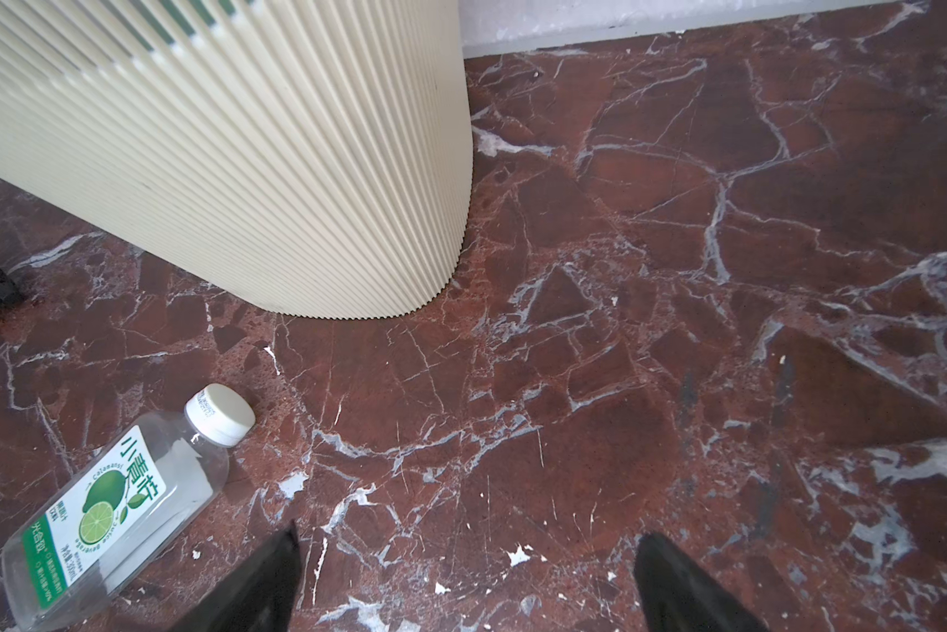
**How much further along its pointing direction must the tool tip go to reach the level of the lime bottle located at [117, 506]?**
Something like 4.1 in.

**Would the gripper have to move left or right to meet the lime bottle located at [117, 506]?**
left

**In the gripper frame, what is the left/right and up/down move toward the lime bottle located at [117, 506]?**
Go 8.4 in to the left and 4.2 in down.

